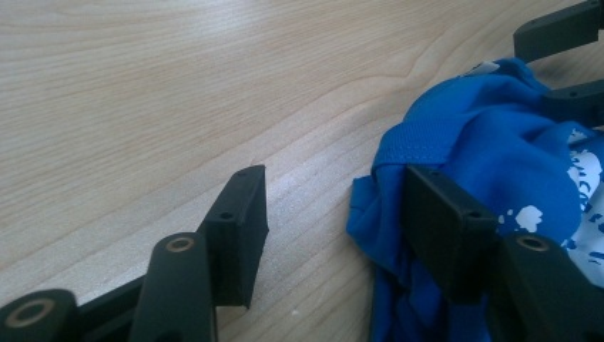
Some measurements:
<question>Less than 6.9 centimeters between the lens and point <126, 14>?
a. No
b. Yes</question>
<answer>a.</answer>
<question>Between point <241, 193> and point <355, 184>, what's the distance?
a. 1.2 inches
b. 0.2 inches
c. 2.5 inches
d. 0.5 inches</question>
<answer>c.</answer>
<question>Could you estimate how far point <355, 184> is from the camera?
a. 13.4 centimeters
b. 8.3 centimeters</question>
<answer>a.</answer>
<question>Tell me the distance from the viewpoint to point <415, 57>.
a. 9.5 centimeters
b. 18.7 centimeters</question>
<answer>b.</answer>
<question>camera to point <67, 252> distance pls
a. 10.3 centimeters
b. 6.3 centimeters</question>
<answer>a.</answer>
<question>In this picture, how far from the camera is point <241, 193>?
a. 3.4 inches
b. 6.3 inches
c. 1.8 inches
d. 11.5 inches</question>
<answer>a.</answer>
